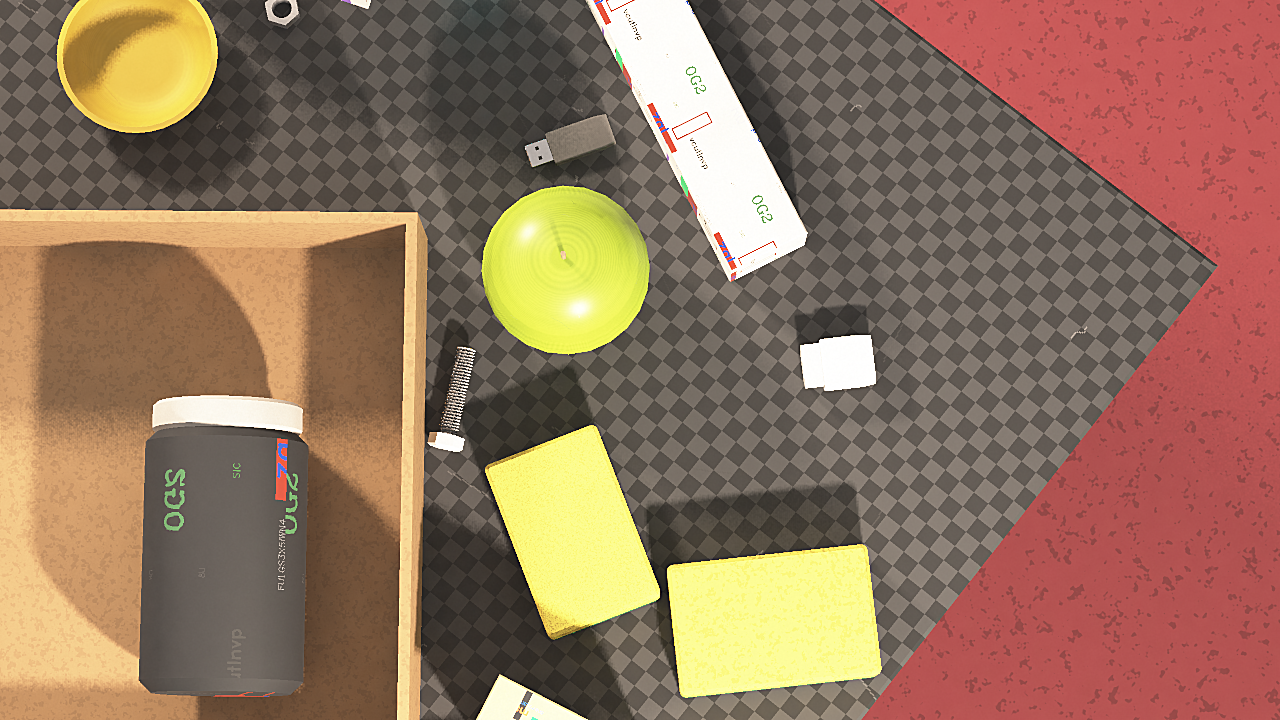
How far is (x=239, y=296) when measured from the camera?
5.647 feet

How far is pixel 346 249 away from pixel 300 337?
51 millimetres

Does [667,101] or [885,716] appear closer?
[667,101]

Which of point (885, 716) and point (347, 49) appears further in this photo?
point (885, 716)

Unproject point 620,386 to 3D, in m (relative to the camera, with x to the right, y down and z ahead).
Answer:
(-0.010, 0.014, 1.717)

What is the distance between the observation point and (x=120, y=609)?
1.70 m

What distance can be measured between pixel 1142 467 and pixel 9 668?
1030mm

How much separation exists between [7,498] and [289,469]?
0.16 meters

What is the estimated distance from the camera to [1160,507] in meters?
2.46

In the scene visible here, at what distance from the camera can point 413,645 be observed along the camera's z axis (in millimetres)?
1648

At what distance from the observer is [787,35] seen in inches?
68.58

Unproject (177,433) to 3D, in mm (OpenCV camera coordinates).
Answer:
(-225, 36, 1638)

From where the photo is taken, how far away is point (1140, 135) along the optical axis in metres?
2.50

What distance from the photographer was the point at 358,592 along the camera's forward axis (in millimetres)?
1700

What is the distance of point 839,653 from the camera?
166.6 cm

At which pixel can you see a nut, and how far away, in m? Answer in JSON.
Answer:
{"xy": [282, 21], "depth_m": 1.736}

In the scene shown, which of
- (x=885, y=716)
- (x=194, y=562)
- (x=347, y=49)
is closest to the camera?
(x=194, y=562)

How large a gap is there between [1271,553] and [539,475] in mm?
926

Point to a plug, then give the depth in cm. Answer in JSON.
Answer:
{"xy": [838, 363], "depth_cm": 170.3}
